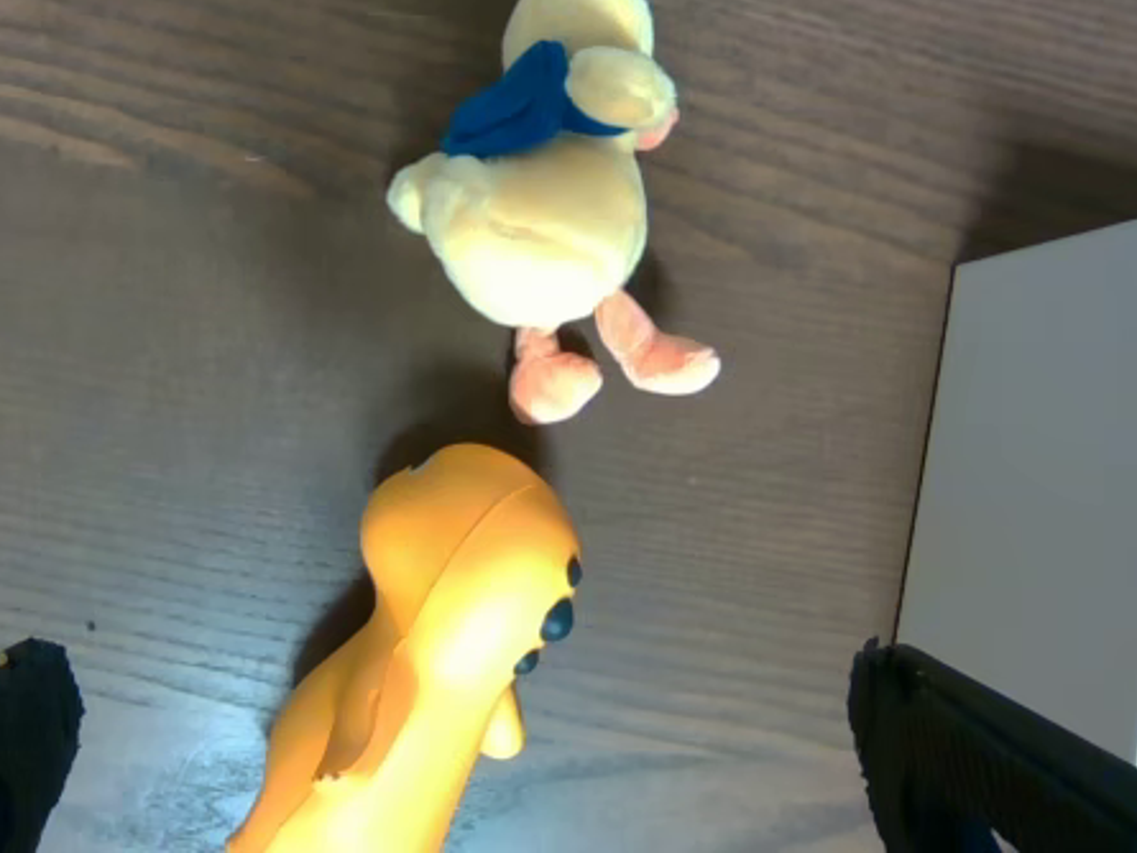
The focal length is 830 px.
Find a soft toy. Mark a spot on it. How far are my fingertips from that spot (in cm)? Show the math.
Where the fingertips would meet: at (447, 688), depth ~ 9.5 cm
Soft toy: at (519, 200), depth ~ 23.5 cm
Ahead = object depth - fingertip depth = 23.5 - 9.5 = 14.0 cm
Right of the fingertips ~ 1.9 cm
Down from the fingertips ~ -8.9 cm
Total distance = sqrt(ahead**2 + right**2 + down**2) = sqrt(14.0**2 + 1.9**2 + (-8.9)**2) = 16.7 cm
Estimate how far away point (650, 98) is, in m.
0.224
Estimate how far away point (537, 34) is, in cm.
25.5
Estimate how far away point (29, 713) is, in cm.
8.8
